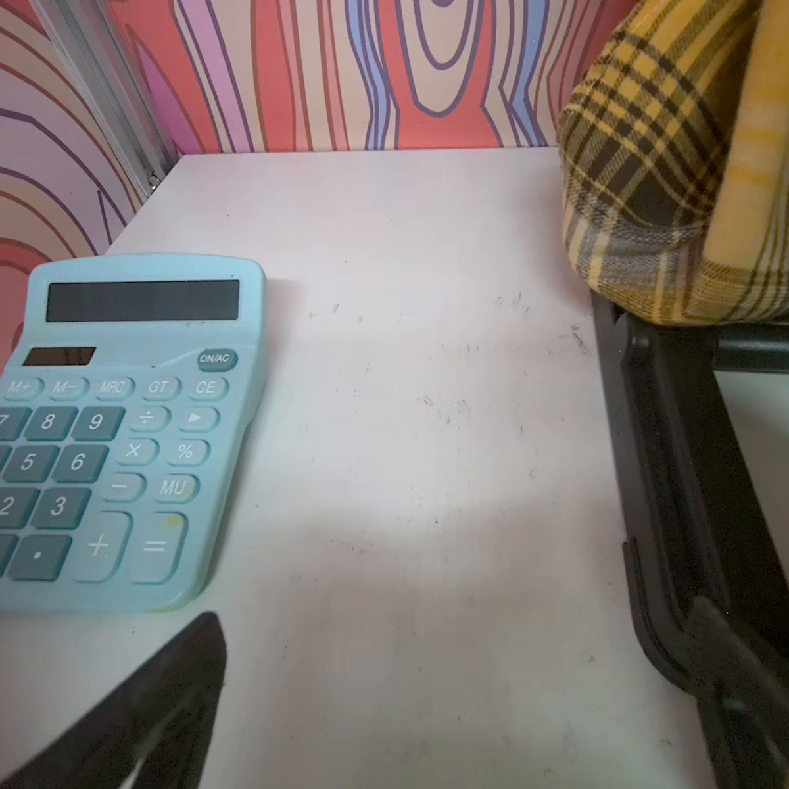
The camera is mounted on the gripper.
The blue calculator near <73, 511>: still ahead of the fingertips after they advance 4 centimeters in the direction they face?
=> Yes
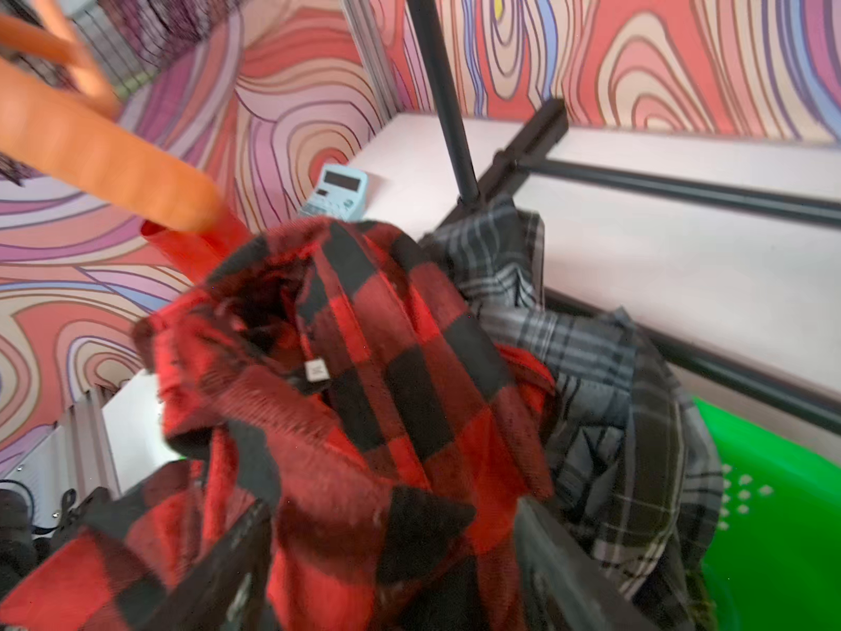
The grey plaid shirt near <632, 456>: still ahead of the fingertips after they advance 2 centimeters in the direction they face?
=> Yes
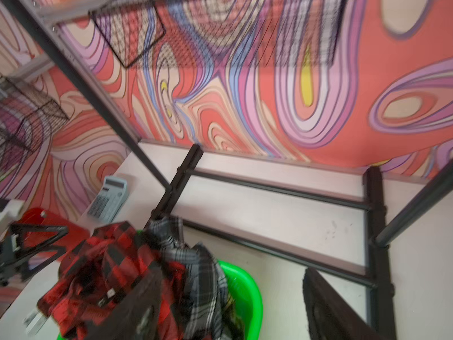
The green plastic basket near <244, 291>: still ahead of the fingertips after they advance 23 centimeters in the direction they face?
=> No
